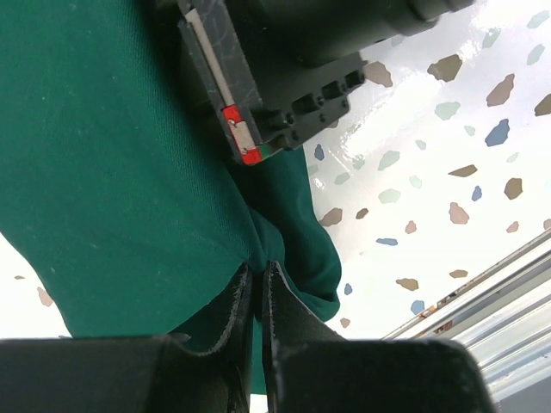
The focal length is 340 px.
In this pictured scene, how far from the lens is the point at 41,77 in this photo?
17.6 centimetres

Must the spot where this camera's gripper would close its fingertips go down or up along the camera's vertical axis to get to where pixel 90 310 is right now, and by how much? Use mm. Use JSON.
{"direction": "down", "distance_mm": 47}

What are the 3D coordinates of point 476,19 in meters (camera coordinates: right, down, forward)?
(0.113, -0.110, 0.193)

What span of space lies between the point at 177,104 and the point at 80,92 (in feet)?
0.237

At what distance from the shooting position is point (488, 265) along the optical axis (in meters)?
0.257

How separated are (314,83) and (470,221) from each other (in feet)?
0.623

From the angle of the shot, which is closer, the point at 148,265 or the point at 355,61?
the point at 355,61

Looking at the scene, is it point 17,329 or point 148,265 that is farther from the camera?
point 17,329

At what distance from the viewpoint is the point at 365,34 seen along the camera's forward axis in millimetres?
90

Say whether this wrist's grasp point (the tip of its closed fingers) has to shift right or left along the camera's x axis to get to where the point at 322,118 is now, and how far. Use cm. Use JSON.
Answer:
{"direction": "right", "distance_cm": 2.3}

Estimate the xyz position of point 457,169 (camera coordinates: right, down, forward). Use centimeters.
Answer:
(12.1, -2.8, 22.9)

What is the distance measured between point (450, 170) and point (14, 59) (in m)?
0.268

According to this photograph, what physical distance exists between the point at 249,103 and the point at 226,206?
0.061 metres

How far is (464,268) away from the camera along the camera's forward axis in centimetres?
26.0

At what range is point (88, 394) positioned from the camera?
0.030 meters

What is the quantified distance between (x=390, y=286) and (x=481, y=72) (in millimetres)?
164

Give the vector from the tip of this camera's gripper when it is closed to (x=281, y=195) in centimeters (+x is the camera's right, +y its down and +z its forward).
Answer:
(0.8, -3.2, 4.4)

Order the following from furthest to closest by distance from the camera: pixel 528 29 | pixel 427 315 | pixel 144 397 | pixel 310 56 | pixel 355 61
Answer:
pixel 427 315, pixel 528 29, pixel 355 61, pixel 310 56, pixel 144 397

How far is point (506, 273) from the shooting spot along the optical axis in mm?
260

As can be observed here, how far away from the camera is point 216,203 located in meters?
0.146

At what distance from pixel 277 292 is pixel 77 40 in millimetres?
157

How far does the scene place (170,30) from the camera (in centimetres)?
13.1

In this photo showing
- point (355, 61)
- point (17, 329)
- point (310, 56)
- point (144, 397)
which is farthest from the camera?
point (17, 329)

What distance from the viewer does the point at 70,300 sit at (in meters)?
0.236

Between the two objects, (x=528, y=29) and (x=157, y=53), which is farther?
(x=528, y=29)

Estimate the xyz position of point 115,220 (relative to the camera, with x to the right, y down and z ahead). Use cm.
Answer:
(-9.9, 0.7, 20.1)

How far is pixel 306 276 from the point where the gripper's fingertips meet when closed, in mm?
75
